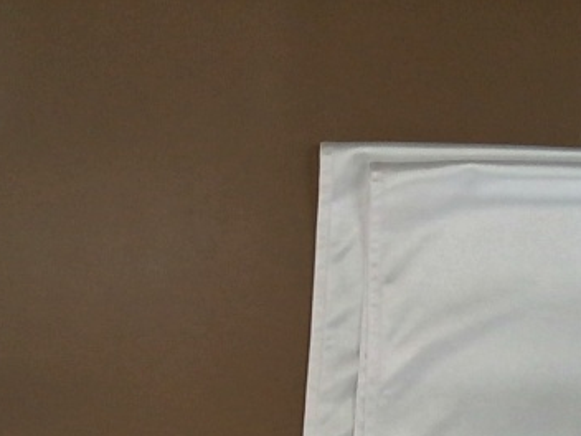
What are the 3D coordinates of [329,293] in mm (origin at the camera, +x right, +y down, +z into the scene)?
(32, 63, 527)

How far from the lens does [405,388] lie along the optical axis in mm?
513

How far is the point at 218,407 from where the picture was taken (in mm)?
526

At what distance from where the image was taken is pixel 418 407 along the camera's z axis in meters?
0.511

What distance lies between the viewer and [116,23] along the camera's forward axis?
1.863 ft

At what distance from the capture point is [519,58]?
538mm

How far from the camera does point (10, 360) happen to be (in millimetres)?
544

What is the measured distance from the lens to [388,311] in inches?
20.48

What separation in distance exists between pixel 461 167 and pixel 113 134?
0.292 meters

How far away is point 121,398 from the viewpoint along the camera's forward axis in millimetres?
534

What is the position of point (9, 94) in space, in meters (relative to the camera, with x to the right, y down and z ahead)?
(-0.241, -0.104, 0.568)

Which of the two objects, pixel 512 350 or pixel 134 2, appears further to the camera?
pixel 134 2

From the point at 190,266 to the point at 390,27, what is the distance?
0.259 metres

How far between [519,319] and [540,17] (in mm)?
249

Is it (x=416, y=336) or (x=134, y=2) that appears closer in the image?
(x=416, y=336)

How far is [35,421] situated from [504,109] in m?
0.475

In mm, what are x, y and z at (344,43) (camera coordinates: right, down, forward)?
(45, -143, 551)

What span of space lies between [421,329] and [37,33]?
41.2 centimetres

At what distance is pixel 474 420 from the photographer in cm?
50.7

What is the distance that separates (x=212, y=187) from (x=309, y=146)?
88mm
